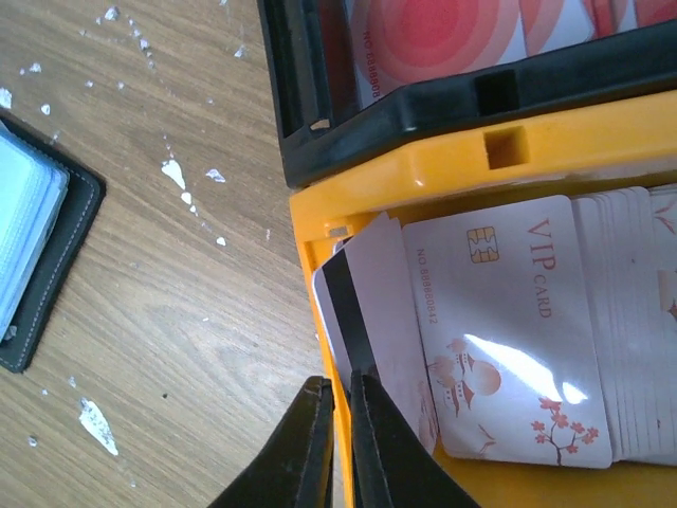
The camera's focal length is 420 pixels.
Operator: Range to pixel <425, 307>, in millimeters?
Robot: About 139mm.
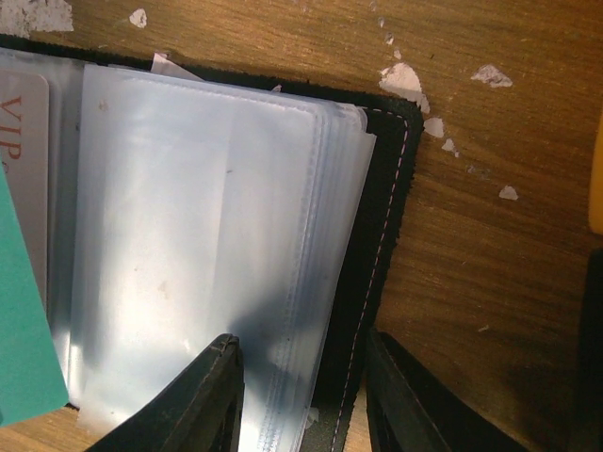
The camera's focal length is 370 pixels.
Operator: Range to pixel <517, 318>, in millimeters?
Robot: About 91mm.
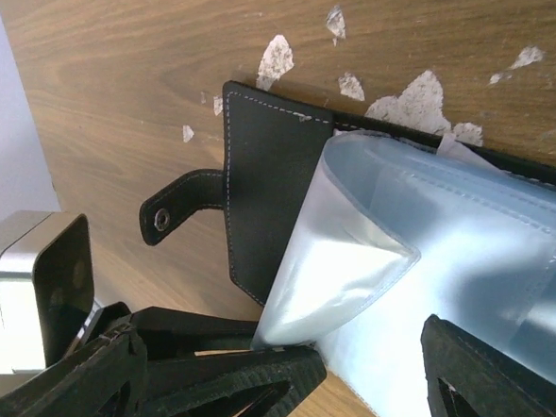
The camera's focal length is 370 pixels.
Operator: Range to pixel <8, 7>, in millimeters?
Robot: About 364mm.
